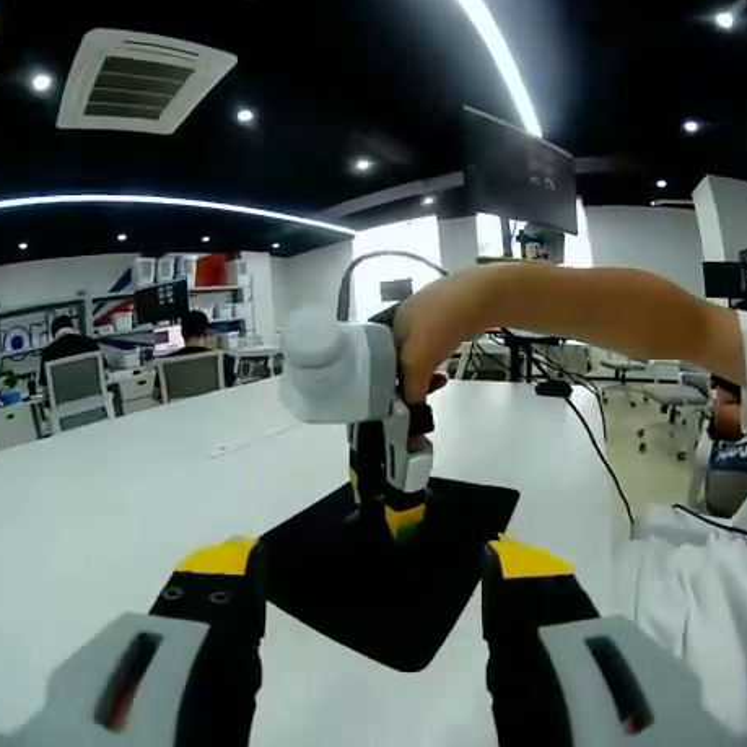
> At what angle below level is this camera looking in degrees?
9°
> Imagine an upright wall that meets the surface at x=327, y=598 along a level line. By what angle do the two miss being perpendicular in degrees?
0°
